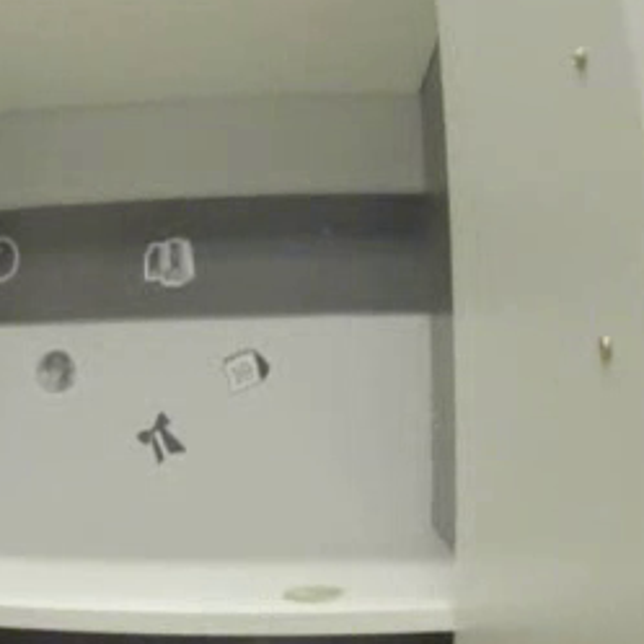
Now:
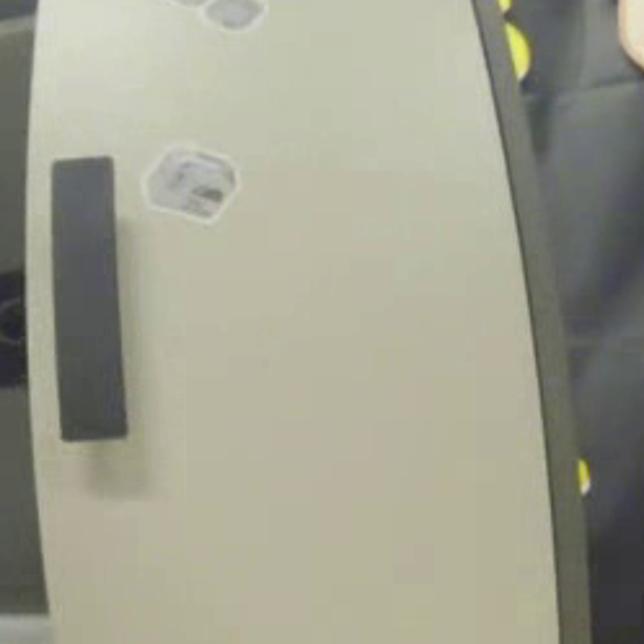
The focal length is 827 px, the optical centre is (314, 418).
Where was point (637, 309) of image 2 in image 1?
hidden
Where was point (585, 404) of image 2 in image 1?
hidden
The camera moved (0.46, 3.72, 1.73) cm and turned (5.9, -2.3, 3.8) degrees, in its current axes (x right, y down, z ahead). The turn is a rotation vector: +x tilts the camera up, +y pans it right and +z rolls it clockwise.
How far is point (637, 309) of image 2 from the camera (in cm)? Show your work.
Same point in image 1: hidden, so can't triangulate
Depth ≈ 91.0 cm
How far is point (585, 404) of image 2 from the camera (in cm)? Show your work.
Same point in image 1: hidden, so can't triangulate
Depth ≈ 90.7 cm
